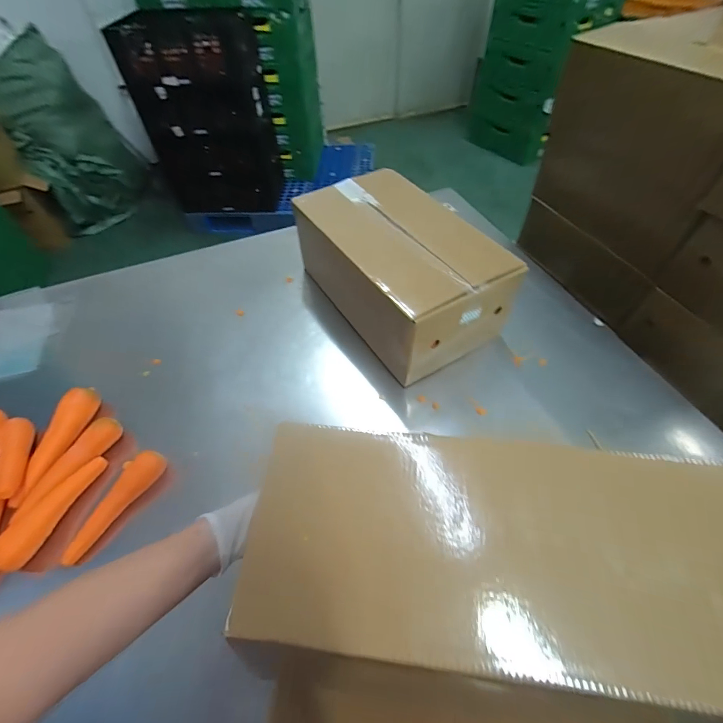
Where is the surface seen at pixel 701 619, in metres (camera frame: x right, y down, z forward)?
(0.299, 0.227, 0.320)

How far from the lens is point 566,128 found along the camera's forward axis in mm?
821

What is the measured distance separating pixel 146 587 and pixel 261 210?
2312 mm

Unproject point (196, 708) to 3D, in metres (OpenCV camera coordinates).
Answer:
(-0.203, 0.426, 0.445)

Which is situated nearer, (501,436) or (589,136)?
(501,436)

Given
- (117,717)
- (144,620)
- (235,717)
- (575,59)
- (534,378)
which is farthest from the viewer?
(575,59)

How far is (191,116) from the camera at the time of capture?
1783 millimetres

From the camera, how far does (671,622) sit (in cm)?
33.9

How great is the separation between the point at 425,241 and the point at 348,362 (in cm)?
25.9

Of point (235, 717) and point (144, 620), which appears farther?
point (235, 717)

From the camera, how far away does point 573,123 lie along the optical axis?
31.63 inches

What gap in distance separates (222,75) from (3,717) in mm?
2123

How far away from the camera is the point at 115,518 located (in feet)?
1.78

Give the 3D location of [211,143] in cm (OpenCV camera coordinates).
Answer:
(-78.3, -113.9, 189.4)

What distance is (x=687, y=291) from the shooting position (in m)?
0.70

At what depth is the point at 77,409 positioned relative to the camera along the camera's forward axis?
0.64 meters

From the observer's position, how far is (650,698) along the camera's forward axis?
33.8 centimetres

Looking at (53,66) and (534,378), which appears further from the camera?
(53,66)

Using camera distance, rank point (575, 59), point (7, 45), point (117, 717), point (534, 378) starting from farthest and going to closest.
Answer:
point (7, 45)
point (575, 59)
point (534, 378)
point (117, 717)

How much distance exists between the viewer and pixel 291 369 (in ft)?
2.34

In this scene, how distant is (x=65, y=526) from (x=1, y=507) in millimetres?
94

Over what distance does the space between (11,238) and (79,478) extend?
7.780ft

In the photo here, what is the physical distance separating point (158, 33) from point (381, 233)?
1.75 metres
